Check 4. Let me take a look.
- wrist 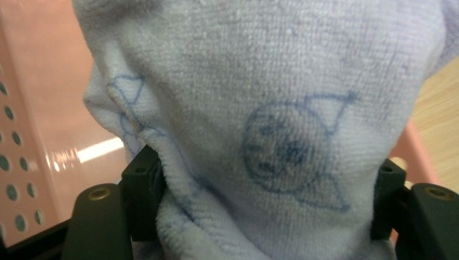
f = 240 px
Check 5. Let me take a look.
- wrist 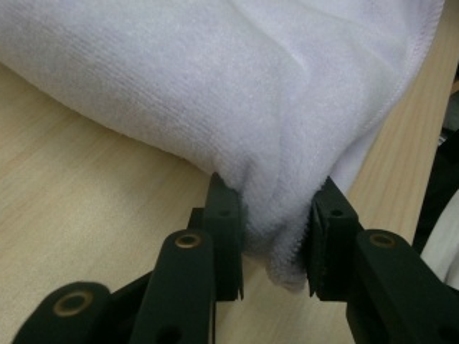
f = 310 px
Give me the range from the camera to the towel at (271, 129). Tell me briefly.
3.5 inches, roughly.
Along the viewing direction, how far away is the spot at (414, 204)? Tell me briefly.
Maybe 6.0 inches.
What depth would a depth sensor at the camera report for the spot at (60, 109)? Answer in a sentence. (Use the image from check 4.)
I'd say 6.3 inches.
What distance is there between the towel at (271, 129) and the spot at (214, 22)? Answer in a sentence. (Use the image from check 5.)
The distance is about 1.5 inches.
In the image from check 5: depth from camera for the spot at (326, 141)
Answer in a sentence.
Its depth is about 3.6 inches.
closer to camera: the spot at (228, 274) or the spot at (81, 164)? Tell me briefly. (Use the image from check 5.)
the spot at (228, 274)
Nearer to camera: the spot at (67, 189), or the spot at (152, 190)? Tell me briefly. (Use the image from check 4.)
the spot at (152, 190)
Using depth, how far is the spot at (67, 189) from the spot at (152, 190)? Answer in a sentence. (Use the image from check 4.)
I get 4.6 inches.
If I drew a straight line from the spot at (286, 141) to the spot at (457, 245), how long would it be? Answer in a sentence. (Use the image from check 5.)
The distance is about 7.5 inches.
